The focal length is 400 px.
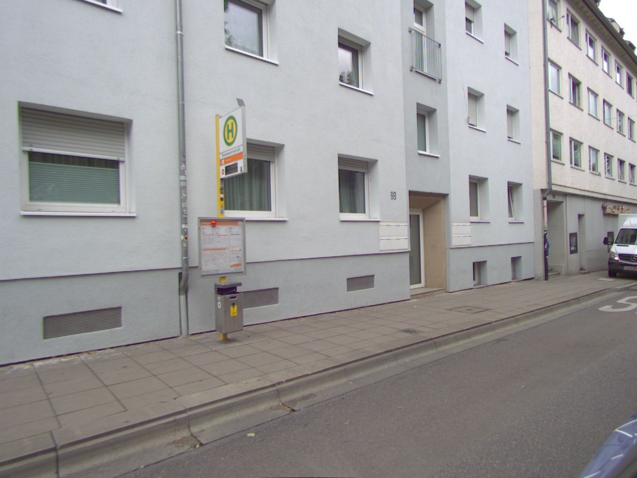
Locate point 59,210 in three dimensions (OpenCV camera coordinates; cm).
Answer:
(-361, -38, 544)

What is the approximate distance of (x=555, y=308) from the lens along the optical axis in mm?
9450

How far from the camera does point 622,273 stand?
1788 cm

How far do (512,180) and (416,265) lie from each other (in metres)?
5.50

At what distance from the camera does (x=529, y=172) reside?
15295 mm

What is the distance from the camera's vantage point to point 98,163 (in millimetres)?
6004

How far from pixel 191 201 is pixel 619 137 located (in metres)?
25.7

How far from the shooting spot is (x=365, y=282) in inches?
366

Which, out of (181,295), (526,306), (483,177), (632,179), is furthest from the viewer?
(632,179)

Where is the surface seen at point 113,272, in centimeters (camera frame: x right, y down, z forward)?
(-295, 46, 562)

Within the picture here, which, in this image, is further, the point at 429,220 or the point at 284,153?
the point at 429,220

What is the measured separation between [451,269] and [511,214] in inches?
172

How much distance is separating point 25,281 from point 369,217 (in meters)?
6.98

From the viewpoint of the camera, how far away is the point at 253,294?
7257 millimetres

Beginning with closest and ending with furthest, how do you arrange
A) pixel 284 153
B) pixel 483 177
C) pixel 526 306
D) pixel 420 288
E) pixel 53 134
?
pixel 53 134
pixel 284 153
pixel 526 306
pixel 420 288
pixel 483 177

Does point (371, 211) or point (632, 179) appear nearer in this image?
point (371, 211)

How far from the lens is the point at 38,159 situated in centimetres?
552

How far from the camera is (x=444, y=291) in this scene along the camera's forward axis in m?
11.5

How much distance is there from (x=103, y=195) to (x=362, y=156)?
5.59 m

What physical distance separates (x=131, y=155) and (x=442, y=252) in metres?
8.81

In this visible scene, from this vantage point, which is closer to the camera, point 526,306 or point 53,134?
point 53,134

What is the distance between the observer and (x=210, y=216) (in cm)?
661

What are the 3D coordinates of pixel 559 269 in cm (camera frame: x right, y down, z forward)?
(1038, 126, 1725)
